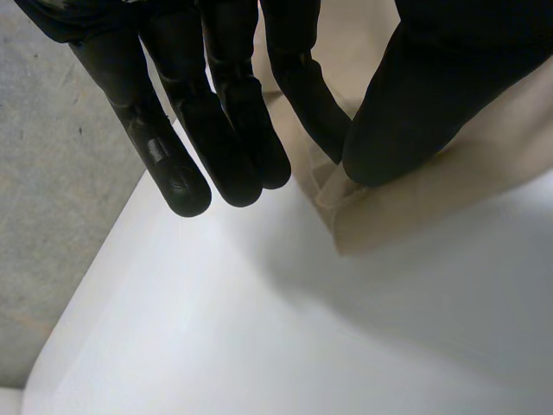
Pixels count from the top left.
Give me the direct distance from the spot at pixel (186, 296) to the spot at pixel (394, 342). [cm]
17.4 cm
What's the depth of the spot at pixel (187, 391) in this frame (cm)?
21.8 cm
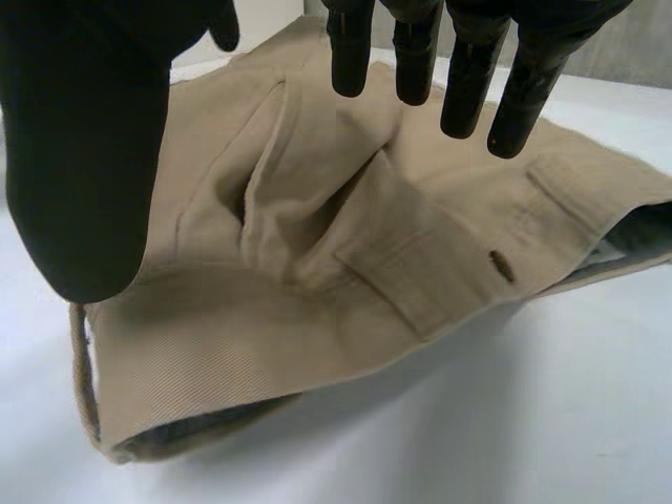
Give me the direct distance from the spot at pixel (552, 98) to the spot at pixel (250, 41). [cm]
55.1 cm
What's the depth of the spot at pixel (250, 41) in this frame (cm)?
78.5 cm
